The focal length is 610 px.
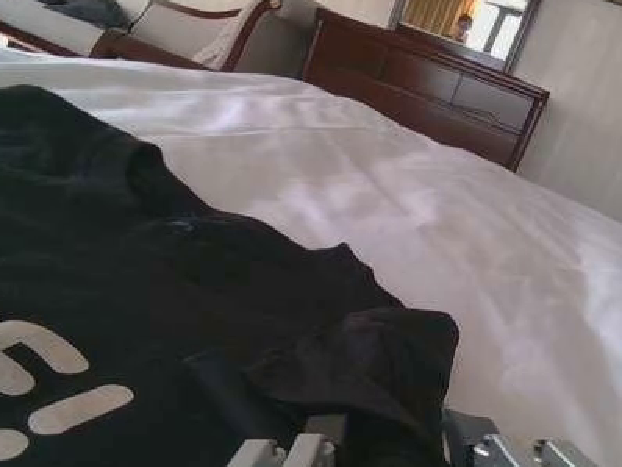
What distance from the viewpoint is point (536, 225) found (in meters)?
0.782

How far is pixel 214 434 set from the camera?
0.215 meters

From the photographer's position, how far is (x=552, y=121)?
3159 millimetres

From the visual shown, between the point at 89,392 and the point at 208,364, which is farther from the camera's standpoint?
the point at 208,364

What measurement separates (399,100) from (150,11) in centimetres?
171.3

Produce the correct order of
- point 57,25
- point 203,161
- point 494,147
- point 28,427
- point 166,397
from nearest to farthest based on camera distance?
point 28,427
point 166,397
point 203,161
point 494,147
point 57,25

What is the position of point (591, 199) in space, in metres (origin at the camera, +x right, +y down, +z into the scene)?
(1.477, -0.184, 3.121)

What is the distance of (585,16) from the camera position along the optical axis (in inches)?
119.19

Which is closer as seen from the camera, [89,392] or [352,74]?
[89,392]

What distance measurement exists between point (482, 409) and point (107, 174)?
0.863 feet

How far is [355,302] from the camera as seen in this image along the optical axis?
34.8cm

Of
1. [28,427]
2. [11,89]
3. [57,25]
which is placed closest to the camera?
[28,427]

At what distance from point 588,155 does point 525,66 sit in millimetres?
566

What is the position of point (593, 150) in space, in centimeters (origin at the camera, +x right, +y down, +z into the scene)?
(146.8, -43.3, 310.3)

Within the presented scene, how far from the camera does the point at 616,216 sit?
10.089 ft

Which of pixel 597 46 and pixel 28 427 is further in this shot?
pixel 597 46

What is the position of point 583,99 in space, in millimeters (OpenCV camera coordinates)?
(1400, -691, 3085)

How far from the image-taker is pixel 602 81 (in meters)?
3.042

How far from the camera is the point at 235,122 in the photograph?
2.340ft

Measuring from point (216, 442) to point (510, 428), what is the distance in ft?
0.538

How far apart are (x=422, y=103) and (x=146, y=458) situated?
9.383 ft

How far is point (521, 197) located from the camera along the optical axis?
0.954 metres

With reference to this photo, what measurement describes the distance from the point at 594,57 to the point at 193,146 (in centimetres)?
304.6
